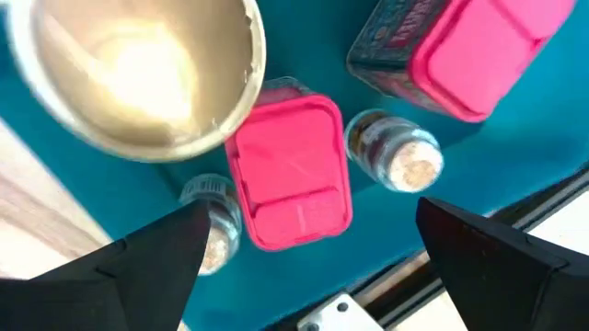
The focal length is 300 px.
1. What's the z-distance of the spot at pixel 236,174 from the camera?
Depth: 11.9 centimeters.
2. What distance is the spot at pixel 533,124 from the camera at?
20.2 centimeters from the camera.
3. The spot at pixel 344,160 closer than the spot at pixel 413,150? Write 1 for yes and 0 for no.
1
